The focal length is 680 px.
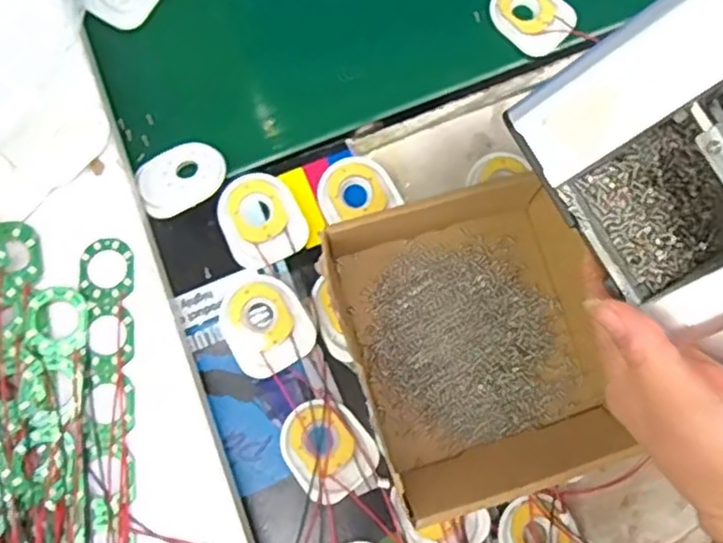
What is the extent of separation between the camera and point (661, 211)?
31.2 cm

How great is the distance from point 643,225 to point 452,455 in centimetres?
17.4

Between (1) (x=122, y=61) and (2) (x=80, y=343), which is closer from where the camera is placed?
(2) (x=80, y=343)

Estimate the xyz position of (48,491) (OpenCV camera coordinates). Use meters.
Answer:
(-0.167, 0.117, 0.359)

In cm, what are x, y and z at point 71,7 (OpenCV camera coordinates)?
(-17.8, -16.2, 41.4)

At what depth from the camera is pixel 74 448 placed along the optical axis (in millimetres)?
370

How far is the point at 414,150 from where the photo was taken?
1.461ft

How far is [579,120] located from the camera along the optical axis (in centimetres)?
27.4

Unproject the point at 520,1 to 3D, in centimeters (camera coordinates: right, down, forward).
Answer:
(11.5, -19.4, 48.7)

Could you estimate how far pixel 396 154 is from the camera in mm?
444

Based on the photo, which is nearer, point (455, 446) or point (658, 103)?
point (658, 103)

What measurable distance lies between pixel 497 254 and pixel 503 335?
0.052m

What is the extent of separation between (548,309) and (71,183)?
29.8 cm

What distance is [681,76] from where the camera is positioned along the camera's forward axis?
0.257 m

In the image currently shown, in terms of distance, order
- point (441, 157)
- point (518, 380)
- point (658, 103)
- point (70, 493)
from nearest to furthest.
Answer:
point (658, 103) → point (70, 493) → point (518, 380) → point (441, 157)

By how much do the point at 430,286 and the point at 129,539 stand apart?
0.220m

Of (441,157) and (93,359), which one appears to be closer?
(93,359)

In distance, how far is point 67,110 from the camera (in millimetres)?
413

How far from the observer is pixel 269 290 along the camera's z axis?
41.0 centimetres

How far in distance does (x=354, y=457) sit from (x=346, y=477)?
12mm

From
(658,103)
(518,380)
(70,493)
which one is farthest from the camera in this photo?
(518,380)

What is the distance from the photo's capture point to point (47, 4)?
422mm

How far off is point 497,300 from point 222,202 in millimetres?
181
